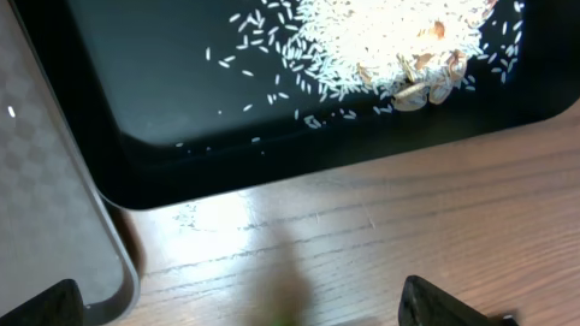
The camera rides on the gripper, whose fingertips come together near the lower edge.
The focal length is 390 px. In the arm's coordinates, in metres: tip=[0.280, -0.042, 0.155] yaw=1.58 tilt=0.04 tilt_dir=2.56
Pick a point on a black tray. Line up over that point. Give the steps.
Black tray: at (142, 92)
Going straight down, the gripper lands at: (228, 123)
Offset right in the image ≈ -0.054 m
Offset up in the image ≈ 0.020 m
Image right, in the arm's axes = (cos(yaw), sin(yaw)) = (cos(1.58), sin(1.58)) = (-0.009, 1.000)
Image up, in the arm's axes = (-sin(yaw), cos(yaw)) = (-1.000, -0.009)
Move = offset right × image right + offset up × image up = -0.054 × (-0.009, 1.000) + 0.020 × (-1.000, -0.009) = (-0.020, -0.054) m
New position = tip + move = (0.280, -0.042) + (-0.020, -0.054) = (0.260, -0.096) m
Length of the move = √((-0.020)² + (-0.054)²) = 0.058 m
Lined up before moving (within 0.02 m)? 0.058 ≥ 0.02, so no
